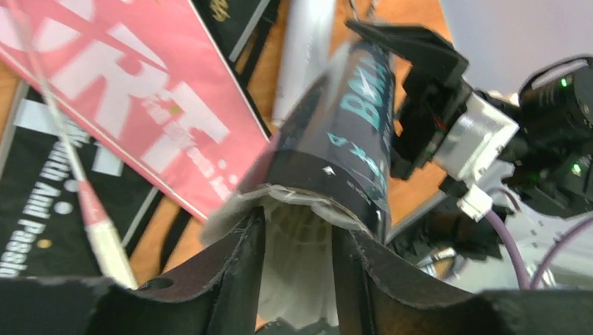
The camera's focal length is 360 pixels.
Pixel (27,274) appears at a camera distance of 352mm.
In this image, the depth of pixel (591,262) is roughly 462mm.
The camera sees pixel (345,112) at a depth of 170mm.
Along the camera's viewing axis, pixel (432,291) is 68mm out.
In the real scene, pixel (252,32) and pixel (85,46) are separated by 207mm, point to point.
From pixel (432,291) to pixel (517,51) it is 805mm.
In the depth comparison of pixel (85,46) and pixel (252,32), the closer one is pixel (85,46).
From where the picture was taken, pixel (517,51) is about 708mm away.
